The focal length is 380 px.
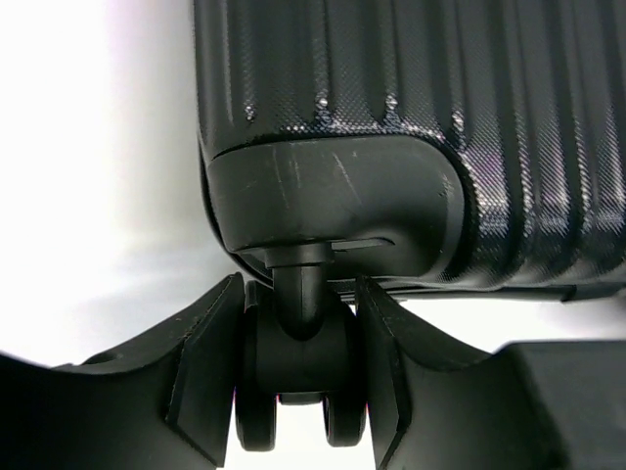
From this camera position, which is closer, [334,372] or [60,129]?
[334,372]

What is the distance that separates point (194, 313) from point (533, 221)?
98 millimetres

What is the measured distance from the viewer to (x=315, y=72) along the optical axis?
9.7 cm

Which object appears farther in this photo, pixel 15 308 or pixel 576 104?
pixel 15 308

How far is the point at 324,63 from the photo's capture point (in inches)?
3.80

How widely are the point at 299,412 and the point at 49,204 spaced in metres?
0.252

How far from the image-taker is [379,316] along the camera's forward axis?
0.098m

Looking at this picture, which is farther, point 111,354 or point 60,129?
point 60,129

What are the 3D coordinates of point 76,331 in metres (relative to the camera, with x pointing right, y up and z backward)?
(-0.179, -0.072, -0.284)

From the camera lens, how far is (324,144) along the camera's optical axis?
0.099 m

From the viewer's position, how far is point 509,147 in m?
0.105

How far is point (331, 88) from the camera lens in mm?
97

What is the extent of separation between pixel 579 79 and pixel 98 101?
0.320 metres

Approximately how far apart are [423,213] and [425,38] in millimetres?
46

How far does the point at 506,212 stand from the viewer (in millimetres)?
108

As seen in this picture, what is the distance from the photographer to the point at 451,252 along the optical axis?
0.115 meters

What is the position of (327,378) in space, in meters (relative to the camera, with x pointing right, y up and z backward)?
(0.003, -0.041, -0.110)

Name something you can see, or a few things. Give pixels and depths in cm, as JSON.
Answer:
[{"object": "double caster wheel", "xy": [298, 372], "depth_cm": 11.0}]
